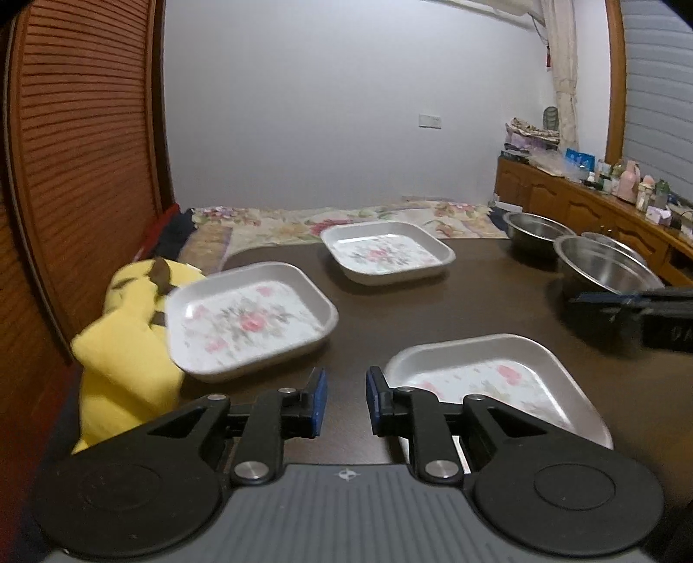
1. What's the range from the camera to the spot at pixel (474, 344)?
10.0 inches
2. Any idea how far the spot at pixel (474, 344) is from the spot at pixel (321, 441)?
5.8 inches
3. Tell me the distance from the viewpoint to the spot at pixel (157, 163).
39.8 inches
4. How far is the spot at pixel (234, 177) away from the spot at pixel (157, 163)?
41.7 inches
5. The spot at pixel (314, 192) is how far from the spot at pixel (367, 126)?
23.5 inches
6. Say which is nearer to the lens: the spot at pixel (367, 126) or the spot at pixel (174, 240).
the spot at pixel (174, 240)
7. Depth of the spot at pixel (314, 192) from the viewer?
85.3 inches
8. Range to the spot at pixel (321, 441)?
7.9 inches
